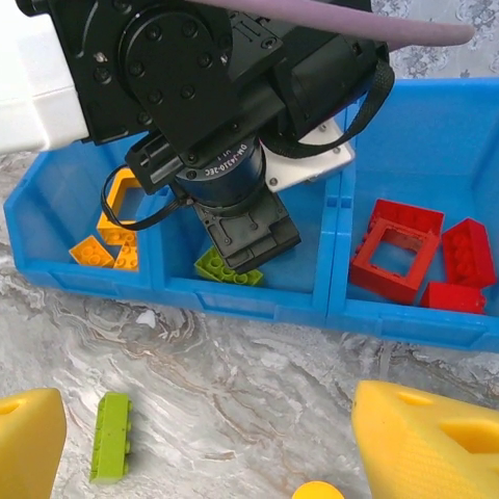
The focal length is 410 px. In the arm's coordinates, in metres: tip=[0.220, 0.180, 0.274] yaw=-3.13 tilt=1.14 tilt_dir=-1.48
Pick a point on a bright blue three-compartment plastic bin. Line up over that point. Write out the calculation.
Bright blue three-compartment plastic bin: pixel (447, 146)
Going straight down, the gripper lands: below the picture
Gap right in the picture ≈ 0.224 m
Gap up in the picture ≈ 0.317 m
Picture right, in the arm's axes = (cos(yaw), sin(yaw)) = (cos(-3.13), sin(-3.13)) = (-1.000, -0.012)
Picture up, in the arm's axes = (-sin(yaw), cos(yaw)) = (0.012, -1.000)
Move = gap right * picture right + gap up * picture up = 0.224 * (-1.000, -0.012) + 0.317 * (0.012, -1.000) = (-0.220, -0.320) m
New position = tip + move = (0.220, 0.180) + (-0.220, -0.320) = (0.000, -0.140) m
Distance to move = sqrt((-0.220)^2 + (-0.320)^2) = 0.388 m
Already lined up (within 0.02 m)? 0.388 >= 0.02, so no
